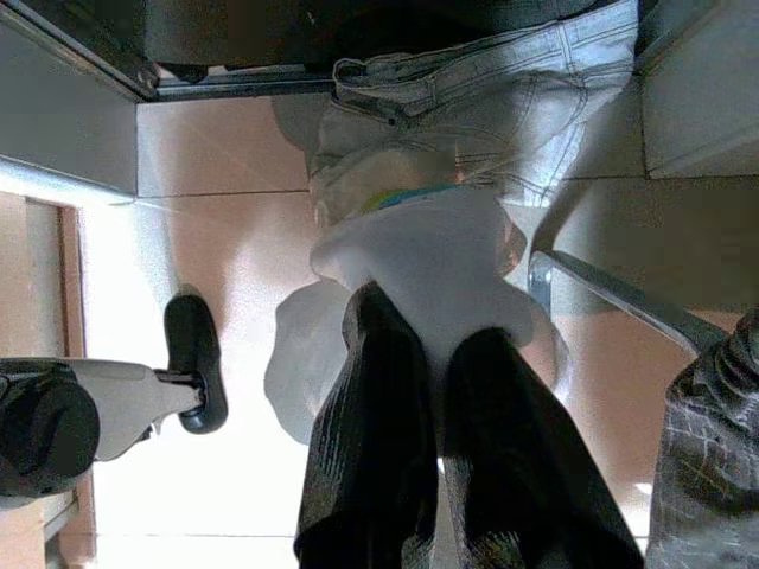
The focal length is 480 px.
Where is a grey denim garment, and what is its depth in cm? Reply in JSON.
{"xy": [502, 103], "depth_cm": 52.0}
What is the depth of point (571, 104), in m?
0.529
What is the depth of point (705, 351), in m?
0.272
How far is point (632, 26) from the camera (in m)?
0.565
